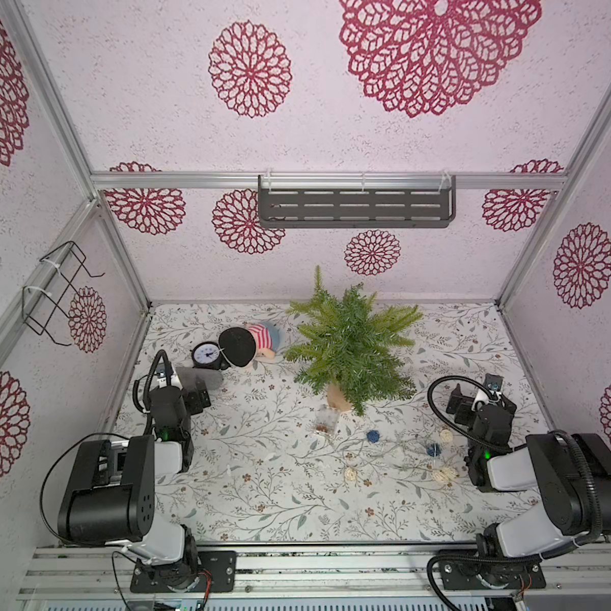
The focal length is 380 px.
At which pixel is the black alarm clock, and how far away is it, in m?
(204, 354), 1.077 m
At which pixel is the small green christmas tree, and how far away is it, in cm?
(352, 345), 75.8 cm
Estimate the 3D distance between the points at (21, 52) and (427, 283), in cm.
113.4
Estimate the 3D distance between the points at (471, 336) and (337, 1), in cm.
88.4
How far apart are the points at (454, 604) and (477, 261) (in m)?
0.903
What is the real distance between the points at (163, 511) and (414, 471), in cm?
57.6
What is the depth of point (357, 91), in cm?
81.1
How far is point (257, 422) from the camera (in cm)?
96.9
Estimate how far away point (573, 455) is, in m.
0.539
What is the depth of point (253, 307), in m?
1.232
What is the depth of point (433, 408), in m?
0.771
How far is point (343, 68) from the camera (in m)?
0.779
